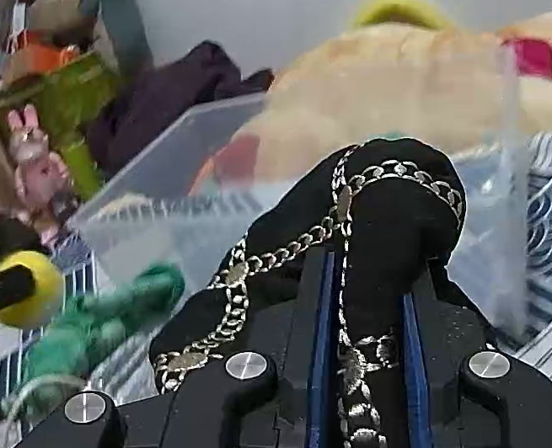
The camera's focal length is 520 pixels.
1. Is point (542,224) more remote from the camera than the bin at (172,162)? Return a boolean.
False
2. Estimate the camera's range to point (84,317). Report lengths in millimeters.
225 mm.
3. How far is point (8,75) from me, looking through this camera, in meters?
1.548 m.
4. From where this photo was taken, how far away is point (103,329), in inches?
8.9 in.
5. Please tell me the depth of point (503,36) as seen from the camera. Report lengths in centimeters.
71.4 cm.
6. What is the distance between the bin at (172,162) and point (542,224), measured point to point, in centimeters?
26.2 cm.
